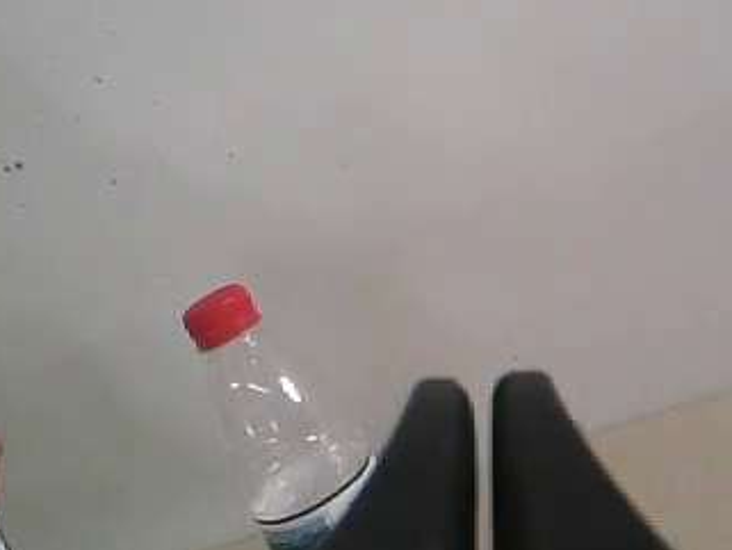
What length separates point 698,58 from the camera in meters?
0.631

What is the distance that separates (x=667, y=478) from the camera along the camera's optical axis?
25.80 inches

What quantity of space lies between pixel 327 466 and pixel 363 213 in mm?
214

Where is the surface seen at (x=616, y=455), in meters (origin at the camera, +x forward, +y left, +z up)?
(0.707, -0.157, -0.112)

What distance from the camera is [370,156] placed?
0.707 m

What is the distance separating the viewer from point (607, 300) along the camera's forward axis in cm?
70.4

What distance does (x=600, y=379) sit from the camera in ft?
2.383

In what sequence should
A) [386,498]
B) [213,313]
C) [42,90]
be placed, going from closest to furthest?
[386,498], [213,313], [42,90]

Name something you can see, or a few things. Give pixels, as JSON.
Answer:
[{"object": "water bottle", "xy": [274, 430]}]

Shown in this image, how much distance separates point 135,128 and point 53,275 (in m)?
0.128

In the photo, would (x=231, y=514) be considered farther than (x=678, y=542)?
Yes

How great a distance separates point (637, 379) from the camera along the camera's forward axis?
72.0cm

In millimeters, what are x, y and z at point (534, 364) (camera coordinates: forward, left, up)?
(734, -110, -58)

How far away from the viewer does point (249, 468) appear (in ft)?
1.842

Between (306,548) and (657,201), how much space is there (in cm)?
29.6

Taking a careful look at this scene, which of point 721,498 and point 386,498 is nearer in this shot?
point 386,498

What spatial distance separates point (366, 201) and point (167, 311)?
0.167 meters

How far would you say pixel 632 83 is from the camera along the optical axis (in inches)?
25.46
